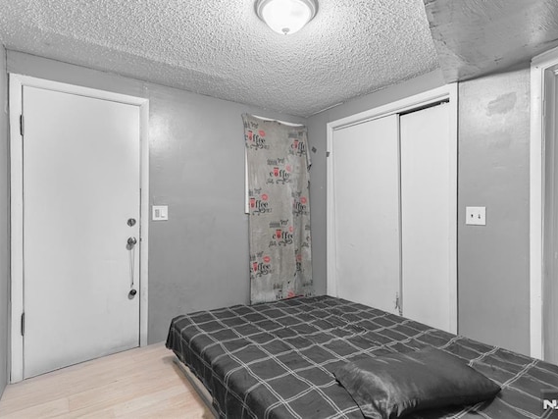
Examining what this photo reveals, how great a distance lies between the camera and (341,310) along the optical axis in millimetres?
2226

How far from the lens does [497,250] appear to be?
6.57 ft

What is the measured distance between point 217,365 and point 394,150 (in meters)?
2.18

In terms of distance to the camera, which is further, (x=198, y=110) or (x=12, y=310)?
(x=198, y=110)

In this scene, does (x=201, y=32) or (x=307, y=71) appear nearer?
(x=201, y=32)

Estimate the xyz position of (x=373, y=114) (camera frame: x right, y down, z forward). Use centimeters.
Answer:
(86, -87, 284)

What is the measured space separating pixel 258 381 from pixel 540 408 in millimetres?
1045

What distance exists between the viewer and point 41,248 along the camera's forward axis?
2.25 m

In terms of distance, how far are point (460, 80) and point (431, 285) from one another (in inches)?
60.7

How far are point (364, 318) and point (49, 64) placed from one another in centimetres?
280

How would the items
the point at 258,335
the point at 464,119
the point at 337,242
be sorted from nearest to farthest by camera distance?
the point at 258,335
the point at 464,119
the point at 337,242

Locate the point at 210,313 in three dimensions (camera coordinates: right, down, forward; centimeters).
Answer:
(-47, 72, 221)

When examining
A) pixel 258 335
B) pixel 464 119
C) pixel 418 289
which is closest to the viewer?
pixel 258 335

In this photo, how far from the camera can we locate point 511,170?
194 cm

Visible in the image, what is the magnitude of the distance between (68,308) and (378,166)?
2729 millimetres

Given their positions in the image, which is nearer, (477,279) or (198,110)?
(477,279)

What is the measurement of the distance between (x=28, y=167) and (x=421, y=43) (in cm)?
274

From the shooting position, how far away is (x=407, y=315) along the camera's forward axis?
8.71 feet

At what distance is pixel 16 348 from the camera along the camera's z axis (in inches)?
84.1

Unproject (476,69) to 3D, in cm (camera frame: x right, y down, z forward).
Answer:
(127, -90, 199)

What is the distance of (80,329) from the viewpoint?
7.82 ft

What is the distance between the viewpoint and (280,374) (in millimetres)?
1368

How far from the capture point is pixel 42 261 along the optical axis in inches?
88.7
